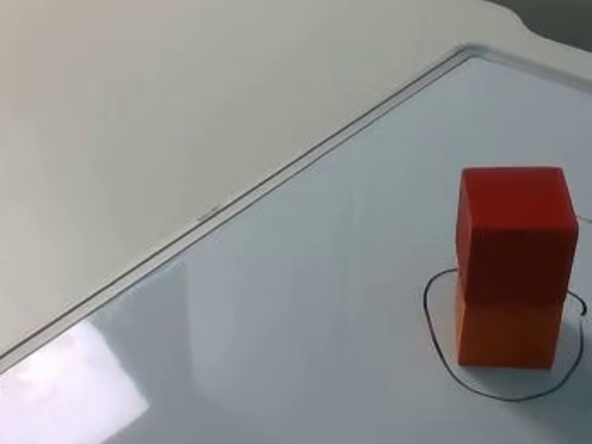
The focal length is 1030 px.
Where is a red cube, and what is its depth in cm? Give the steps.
Pixel: (516, 237)
Edges: (517, 169), (517, 303)
Size in the image = 303 − 169 = 134 px
Physical size ≈ 6.7 cm
Depth = focal length × physical size ÷ size in the image = 1030 × 6.7 ÷ 134 = 51.5 cm
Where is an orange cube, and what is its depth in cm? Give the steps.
Pixel: (516, 329)
Edges: (456, 322), (559, 329)
Size in the image = √((559 − 456)² + (329 − 322)²) = 103 px
Physical size ≈ 5.2 cm
Depth = focal length × physical size ÷ size in the image = 1030 × 5.2 ÷ 103 = 52.0 cm
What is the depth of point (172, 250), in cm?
65.2
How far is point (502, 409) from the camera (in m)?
0.533
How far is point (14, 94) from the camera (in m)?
0.820
